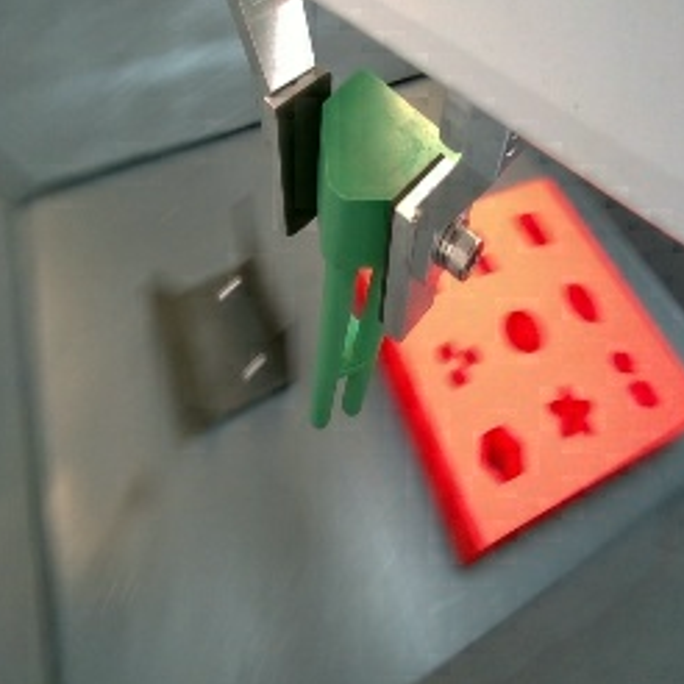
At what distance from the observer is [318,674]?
0.314 metres

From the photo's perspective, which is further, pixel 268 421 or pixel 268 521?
pixel 268 421

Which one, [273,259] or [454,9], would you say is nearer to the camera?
[454,9]

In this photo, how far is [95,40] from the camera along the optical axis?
0.490 metres

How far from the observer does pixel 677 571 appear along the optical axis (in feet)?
1.055

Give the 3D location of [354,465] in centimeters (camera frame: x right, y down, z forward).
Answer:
(1.1, 8.1, 38.1)

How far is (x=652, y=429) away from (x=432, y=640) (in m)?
0.221

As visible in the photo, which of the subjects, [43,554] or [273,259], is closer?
[43,554]

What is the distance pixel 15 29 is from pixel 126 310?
27.7 cm

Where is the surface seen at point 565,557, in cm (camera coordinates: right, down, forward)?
(18.5, 13.4, 36.0)

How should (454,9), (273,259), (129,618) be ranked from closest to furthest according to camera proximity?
(454,9)
(129,618)
(273,259)

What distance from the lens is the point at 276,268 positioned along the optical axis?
46.7 cm

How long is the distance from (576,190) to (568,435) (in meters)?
0.300

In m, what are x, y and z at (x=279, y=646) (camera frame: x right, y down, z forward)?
(-0.047, 0.170, 0.320)

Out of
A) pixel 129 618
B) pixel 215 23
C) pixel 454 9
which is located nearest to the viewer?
pixel 454 9

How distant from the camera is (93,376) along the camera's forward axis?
0.400m

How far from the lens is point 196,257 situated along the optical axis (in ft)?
1.530

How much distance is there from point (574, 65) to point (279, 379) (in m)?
0.358

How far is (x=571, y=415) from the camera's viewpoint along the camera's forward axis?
35.9 cm

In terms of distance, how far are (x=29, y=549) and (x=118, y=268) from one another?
0.221 metres

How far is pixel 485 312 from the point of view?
0.396 meters

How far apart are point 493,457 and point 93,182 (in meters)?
0.493

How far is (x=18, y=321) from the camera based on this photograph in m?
0.413
